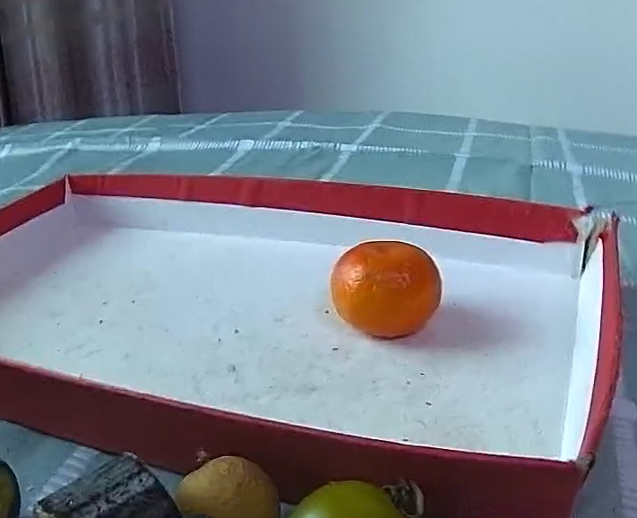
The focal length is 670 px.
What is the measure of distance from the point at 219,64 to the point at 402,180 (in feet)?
3.40

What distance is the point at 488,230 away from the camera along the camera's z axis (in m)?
0.33

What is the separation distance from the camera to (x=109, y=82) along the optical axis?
4.422ft

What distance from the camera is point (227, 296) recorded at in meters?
0.31

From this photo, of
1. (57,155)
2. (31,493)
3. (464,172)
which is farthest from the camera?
(57,155)

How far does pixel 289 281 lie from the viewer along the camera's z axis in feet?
1.05

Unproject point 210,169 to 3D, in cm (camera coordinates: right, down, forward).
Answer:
(-8.4, -7.1, 51.9)

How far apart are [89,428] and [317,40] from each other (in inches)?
46.20

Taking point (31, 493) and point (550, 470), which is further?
point (31, 493)

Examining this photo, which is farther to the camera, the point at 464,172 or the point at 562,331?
the point at 464,172

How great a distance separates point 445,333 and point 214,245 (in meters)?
0.15

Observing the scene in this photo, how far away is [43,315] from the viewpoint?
0.30 m

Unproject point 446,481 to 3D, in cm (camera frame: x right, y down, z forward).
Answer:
(3.2, 5.5, 15.9)

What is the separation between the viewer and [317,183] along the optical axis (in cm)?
36.0

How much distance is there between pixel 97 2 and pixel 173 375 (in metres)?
1.25

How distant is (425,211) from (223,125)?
0.37 metres

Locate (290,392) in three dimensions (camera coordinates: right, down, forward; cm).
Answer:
(-1.0, 4.9, 24.1)

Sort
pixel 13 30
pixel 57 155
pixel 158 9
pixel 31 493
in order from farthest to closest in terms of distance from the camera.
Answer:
pixel 158 9 → pixel 13 30 → pixel 57 155 → pixel 31 493

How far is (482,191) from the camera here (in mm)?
450

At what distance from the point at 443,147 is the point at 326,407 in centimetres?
37.5

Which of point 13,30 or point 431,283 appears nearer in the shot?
point 431,283

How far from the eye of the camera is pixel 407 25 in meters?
1.17

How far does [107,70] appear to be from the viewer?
1.34 m
